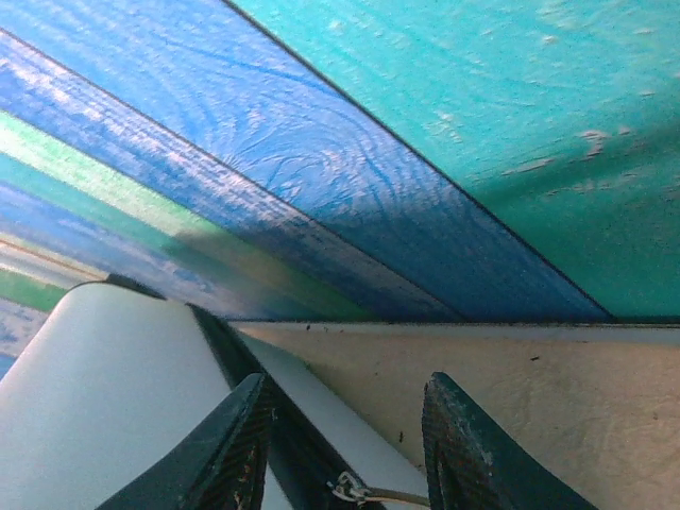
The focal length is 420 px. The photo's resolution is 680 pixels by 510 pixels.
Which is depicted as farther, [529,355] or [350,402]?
[350,402]

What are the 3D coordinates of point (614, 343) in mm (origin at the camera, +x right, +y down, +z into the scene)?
(127, 42, 190)

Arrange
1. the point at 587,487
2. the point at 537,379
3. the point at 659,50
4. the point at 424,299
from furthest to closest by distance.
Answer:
the point at 424,299
the point at 537,379
the point at 587,487
the point at 659,50

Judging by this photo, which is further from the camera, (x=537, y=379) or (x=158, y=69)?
(x=537, y=379)

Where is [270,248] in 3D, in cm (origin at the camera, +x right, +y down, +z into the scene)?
(-4.8, -0.3, 28.8)

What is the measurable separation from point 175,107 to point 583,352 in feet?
0.699

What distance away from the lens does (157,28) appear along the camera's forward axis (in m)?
0.128

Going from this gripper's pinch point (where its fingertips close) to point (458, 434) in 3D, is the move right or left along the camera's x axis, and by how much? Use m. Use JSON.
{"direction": "right", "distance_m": 0.018}

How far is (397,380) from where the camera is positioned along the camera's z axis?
292 mm

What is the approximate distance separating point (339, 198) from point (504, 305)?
12.4 centimetres

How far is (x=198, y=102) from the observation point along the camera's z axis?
0.157m

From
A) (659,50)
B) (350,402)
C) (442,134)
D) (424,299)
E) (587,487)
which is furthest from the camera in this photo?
(350,402)

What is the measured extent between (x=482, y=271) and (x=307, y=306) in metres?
0.224

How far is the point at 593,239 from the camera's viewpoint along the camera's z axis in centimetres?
15.6

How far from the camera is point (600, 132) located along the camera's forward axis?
11.1 cm

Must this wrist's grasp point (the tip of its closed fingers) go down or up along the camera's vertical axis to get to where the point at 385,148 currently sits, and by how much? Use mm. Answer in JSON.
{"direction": "up", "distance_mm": 70}

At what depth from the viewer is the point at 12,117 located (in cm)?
22.4

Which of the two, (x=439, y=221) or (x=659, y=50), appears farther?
(x=439, y=221)

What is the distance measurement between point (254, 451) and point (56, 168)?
10.99 inches

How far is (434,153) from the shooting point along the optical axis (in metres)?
0.141

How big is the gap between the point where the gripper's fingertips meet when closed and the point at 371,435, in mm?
204

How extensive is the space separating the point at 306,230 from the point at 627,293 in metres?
0.160

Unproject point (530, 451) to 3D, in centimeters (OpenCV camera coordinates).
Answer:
(9.2, 9.5, 19.8)

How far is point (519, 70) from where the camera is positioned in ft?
0.334

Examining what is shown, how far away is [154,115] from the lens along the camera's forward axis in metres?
0.176

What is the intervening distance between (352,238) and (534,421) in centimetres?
13.0

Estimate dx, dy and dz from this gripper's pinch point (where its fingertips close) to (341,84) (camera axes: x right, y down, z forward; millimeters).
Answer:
(-1, -84, 31)
